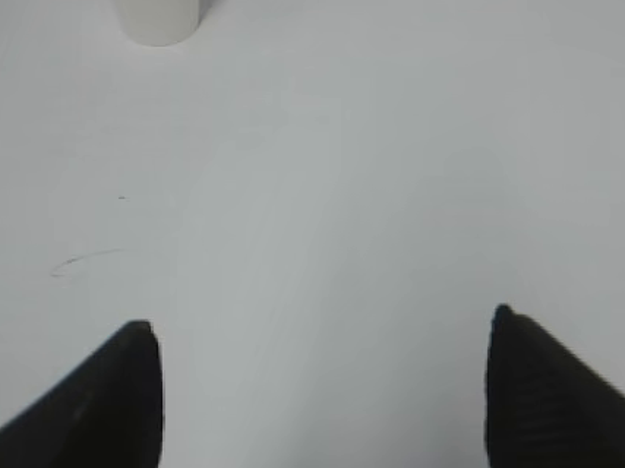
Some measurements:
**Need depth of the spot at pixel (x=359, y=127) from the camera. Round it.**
18 inches

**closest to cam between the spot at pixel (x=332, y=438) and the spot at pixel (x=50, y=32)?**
the spot at pixel (x=332, y=438)

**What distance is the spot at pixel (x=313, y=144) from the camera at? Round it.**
17 inches

